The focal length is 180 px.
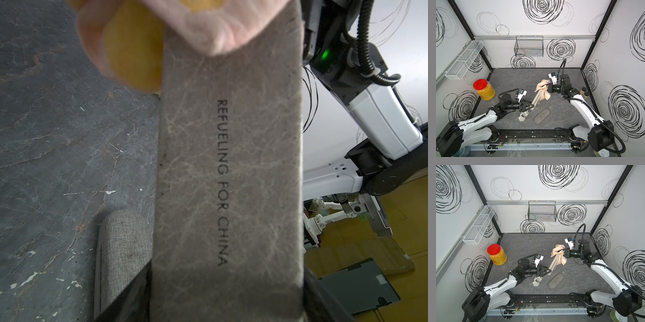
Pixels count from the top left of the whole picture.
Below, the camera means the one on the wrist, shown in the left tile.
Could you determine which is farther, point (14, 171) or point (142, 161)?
point (142, 161)

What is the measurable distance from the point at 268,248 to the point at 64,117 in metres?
0.357

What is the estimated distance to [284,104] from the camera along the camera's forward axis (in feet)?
0.235

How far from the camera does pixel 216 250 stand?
0.242 ft

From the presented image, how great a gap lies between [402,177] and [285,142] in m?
0.427

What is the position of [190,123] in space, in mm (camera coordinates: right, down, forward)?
(-10, -15, 78)

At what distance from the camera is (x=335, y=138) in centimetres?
64.2

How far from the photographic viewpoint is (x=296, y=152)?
71mm

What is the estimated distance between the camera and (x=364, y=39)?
196 mm

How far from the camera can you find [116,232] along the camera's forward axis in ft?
0.792

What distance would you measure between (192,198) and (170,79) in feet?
0.159

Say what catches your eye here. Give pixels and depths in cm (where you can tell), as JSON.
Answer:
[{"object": "eyeglass case", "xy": [228, 181], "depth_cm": 7.5}, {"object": "cloth", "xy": [214, 30]}]

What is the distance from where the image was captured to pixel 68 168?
0.267m

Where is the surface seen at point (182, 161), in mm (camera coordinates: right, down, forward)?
(-13, 0, 79)

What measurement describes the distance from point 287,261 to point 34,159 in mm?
311

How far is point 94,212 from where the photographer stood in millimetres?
264

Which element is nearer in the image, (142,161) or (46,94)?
(46,94)

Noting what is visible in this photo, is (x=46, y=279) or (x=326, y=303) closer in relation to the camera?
(x=326, y=303)
